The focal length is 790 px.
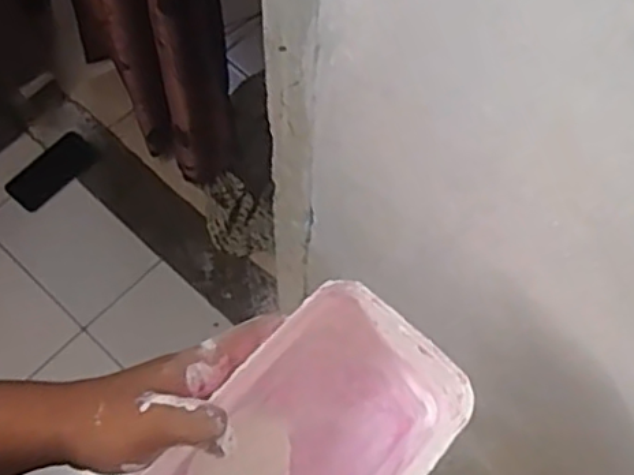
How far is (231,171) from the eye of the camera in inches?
60.50

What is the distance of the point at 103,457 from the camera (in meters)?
0.393

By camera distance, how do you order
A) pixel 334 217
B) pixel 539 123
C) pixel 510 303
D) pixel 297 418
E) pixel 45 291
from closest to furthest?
pixel 539 123
pixel 297 418
pixel 510 303
pixel 334 217
pixel 45 291

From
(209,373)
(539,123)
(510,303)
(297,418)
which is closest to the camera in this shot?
(539,123)

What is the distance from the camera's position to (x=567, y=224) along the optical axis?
43.5 centimetres

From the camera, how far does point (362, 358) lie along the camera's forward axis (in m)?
0.494

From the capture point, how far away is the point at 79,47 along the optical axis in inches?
63.43

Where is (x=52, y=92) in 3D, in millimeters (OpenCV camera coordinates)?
(-517, -285, 1554)

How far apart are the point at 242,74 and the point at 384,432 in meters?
1.271

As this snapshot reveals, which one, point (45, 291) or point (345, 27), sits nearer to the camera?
point (345, 27)

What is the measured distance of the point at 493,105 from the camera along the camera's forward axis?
1.334 feet

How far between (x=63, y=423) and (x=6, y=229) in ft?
3.909

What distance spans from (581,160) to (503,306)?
220mm

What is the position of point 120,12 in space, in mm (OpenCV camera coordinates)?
(-276, -317, 1117)

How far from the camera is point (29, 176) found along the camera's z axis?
152.0 centimetres

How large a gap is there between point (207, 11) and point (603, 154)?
0.807m

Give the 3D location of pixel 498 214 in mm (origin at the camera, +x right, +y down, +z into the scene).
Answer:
(113, -14, 489)

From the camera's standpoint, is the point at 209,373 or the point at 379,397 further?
the point at 379,397

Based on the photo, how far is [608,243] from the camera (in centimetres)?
41.7

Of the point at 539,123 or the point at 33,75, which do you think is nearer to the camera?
the point at 539,123

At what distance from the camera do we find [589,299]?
18.63 inches

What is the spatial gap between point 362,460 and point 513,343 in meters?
0.189

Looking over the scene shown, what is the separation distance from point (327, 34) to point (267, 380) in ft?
0.705
